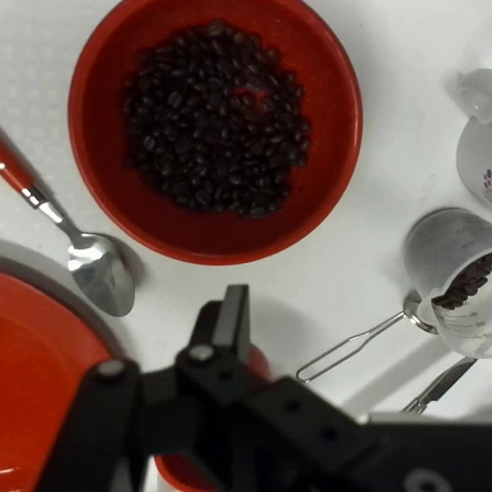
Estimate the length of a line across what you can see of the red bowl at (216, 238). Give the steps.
True span ≈ 16.4 cm
Opposite edges: (70, 132), (361, 132)
Apparent span = 361 − 70 = 291 px
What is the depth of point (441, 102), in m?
0.35
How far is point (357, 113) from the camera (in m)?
0.28
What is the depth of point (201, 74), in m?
0.31
